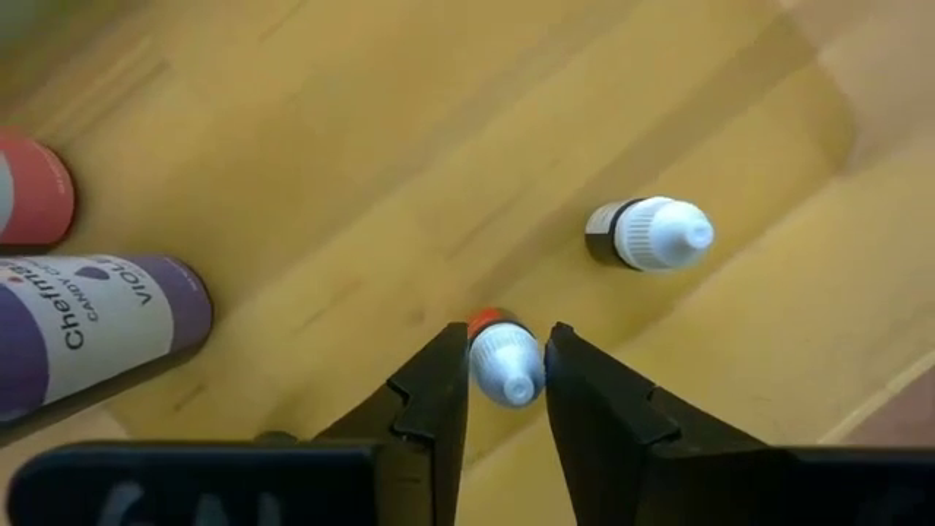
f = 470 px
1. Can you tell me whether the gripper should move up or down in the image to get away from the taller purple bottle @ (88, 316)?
down
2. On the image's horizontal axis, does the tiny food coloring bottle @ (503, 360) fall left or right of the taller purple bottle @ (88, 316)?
right
